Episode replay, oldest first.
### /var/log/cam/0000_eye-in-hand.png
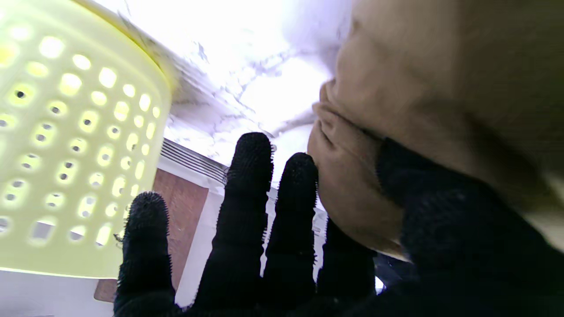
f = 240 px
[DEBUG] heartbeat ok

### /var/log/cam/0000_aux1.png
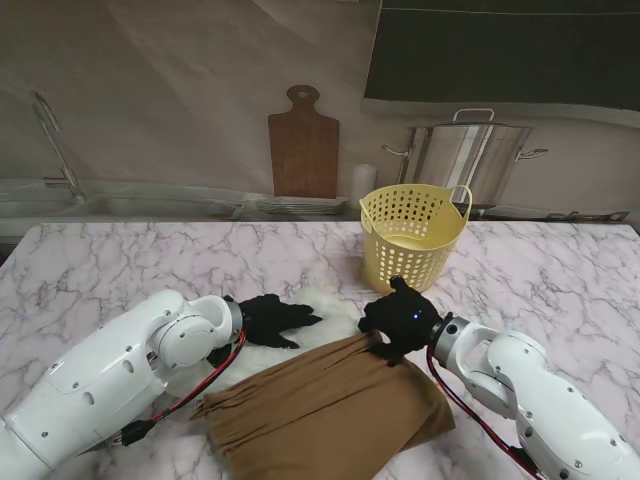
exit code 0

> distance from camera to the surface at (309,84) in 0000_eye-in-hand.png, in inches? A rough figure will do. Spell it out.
eight inches
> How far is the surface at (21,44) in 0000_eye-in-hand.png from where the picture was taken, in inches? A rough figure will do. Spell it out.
five inches
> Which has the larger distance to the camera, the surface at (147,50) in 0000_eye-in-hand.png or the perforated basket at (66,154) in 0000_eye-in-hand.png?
the surface at (147,50) in 0000_eye-in-hand.png
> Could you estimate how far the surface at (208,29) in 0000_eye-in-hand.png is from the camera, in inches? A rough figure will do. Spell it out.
seven inches
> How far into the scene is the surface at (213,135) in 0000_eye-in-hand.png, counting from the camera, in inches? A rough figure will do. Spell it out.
fifteen inches
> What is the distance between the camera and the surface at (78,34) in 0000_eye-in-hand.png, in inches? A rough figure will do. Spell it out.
six inches
